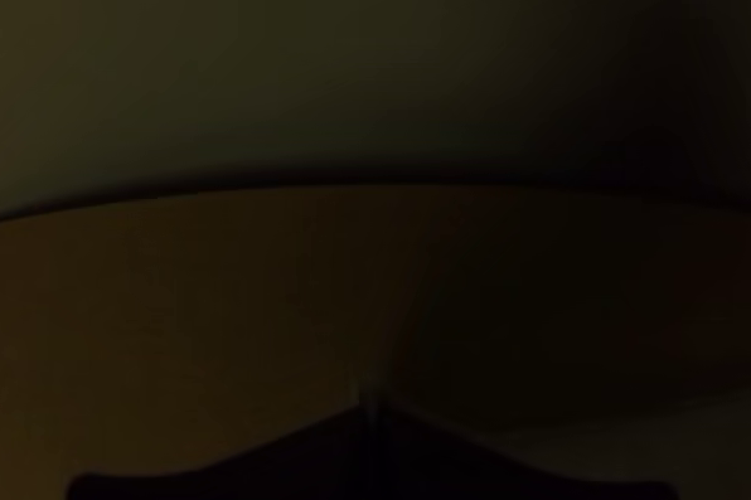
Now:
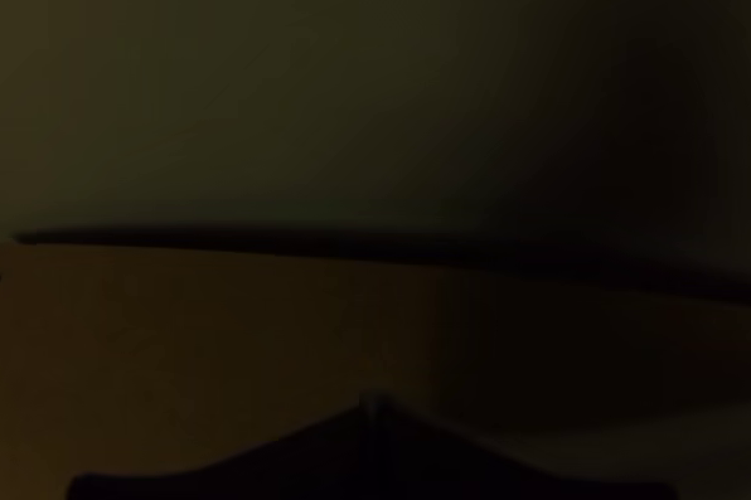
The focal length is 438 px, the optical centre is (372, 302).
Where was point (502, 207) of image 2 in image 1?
[499, 103]
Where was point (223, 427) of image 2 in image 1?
[168, 399]
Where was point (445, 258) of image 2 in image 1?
[440, 180]
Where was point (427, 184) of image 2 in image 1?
[400, 80]
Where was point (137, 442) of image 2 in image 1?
[81, 423]
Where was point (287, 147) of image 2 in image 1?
[224, 57]
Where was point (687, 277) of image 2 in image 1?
[735, 195]
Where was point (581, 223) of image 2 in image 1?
[602, 121]
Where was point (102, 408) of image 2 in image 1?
[49, 386]
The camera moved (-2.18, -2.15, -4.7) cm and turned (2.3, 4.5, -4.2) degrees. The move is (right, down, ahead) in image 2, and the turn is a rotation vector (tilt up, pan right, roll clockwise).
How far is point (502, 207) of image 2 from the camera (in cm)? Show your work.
In image 1: (499, 103)
Lens distortion: too large to triangulate
Estimated depth ~ 21.1 cm
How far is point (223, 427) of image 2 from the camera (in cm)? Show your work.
In image 1: (168, 399)
Lens distortion: too large to triangulate
Estimated depth ~ 18.6 cm
